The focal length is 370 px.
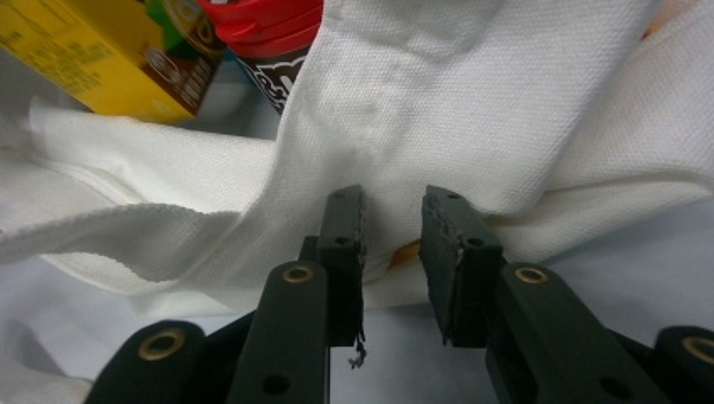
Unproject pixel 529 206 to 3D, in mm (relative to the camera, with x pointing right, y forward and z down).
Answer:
(42, 88, 1)

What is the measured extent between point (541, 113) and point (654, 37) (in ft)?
0.103

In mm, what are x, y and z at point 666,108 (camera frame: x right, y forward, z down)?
(66, 78, -20)

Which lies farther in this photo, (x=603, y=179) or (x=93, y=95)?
(x=93, y=95)

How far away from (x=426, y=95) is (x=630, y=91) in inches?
1.79

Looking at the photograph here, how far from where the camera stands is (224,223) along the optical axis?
85 mm

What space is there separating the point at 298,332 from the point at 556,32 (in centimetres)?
7.5

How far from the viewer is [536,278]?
6.7 centimetres

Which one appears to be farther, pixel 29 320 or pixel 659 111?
pixel 29 320

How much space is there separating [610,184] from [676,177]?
0.012 metres

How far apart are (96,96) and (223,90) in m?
0.102

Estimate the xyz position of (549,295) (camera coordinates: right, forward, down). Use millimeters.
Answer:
(32, 61, 16)

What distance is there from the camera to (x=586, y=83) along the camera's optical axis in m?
0.072

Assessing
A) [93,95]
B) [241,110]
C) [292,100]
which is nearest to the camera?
[292,100]

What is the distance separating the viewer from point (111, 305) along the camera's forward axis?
160 mm

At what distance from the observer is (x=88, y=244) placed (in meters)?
0.069

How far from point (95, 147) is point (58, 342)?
90 mm

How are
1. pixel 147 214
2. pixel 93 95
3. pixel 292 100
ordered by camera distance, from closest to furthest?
1. pixel 147 214
2. pixel 292 100
3. pixel 93 95

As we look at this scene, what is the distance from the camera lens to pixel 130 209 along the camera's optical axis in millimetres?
67

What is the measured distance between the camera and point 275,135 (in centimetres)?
18.6

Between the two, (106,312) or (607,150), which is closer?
(607,150)

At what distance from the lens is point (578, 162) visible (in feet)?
0.285

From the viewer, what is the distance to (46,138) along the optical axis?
15.6cm
